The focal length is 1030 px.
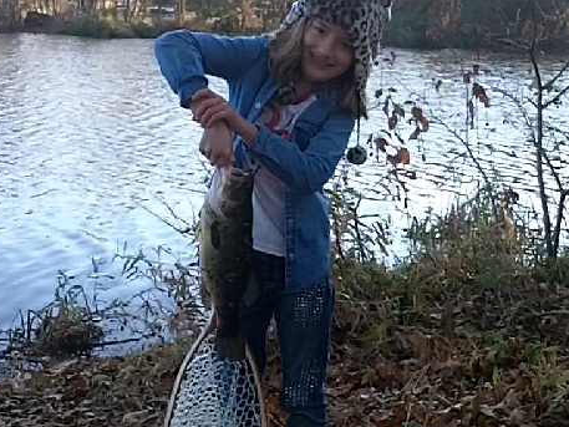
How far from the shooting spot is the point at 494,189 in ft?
28.2

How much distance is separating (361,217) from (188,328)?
174 centimetres

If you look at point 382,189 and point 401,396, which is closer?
point 401,396

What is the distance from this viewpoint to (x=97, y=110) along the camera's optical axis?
64.9 feet

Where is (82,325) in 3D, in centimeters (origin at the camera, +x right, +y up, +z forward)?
(-158, -88, 799)

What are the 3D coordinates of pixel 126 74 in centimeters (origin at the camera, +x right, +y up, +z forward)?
(-393, 347, 2541)

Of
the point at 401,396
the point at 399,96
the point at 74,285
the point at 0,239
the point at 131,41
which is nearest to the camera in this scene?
the point at 401,396

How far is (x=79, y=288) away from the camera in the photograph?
8.99 m

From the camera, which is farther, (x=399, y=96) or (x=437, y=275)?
(x=399, y=96)

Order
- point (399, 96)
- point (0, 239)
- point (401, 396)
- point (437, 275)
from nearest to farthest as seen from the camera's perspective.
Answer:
1. point (401, 396)
2. point (437, 275)
3. point (0, 239)
4. point (399, 96)

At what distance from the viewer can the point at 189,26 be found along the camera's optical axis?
33527mm

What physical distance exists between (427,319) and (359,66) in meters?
3.54

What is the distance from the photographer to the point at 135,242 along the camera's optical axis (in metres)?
11.0

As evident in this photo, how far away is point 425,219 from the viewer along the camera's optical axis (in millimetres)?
8823

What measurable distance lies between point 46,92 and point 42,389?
1669 centimetres

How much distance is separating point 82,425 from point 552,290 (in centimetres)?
325

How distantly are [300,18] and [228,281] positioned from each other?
0.86 meters

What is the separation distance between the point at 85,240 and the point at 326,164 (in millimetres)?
8376

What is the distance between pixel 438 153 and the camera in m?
14.4

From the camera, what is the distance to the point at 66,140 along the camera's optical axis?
1703 centimetres

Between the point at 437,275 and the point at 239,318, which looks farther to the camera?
the point at 437,275

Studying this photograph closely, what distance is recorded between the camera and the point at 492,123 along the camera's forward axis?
1628cm

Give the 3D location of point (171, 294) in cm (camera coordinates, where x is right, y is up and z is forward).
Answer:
(-92, -66, 834)
